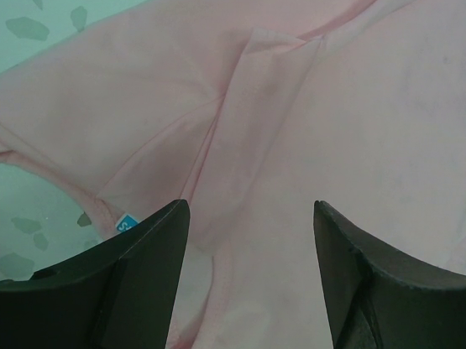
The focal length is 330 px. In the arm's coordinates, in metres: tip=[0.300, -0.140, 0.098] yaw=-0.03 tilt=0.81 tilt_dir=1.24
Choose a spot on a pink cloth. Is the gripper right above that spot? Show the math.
Pink cloth: pixel (355, 79)
Spot straight below the gripper: (217, 178)
Error right in the picture: about 0.112 m
Error up in the picture: about 0.075 m
Picture right, in the arm's axes = (cos(yaw), sin(yaw)) = (cos(-0.03), sin(-0.03)) = (1.000, -0.030)
Picture up, in the arm's axes = (-sin(yaw), cos(yaw)) = (0.030, 1.000)
Move = error right * picture right + error up * picture up = 0.112 * (1.000, -0.030) + 0.075 * (0.030, 1.000) = (0.114, 0.072) m
Target = tip + move = (0.300, -0.140) + (0.114, 0.072) = (0.414, -0.068) m
Length of the move = sqrt(0.114^2 + 0.072^2) = 0.135 m
Lined up (within 0.02 m)? 0.135 >= 0.02, so no
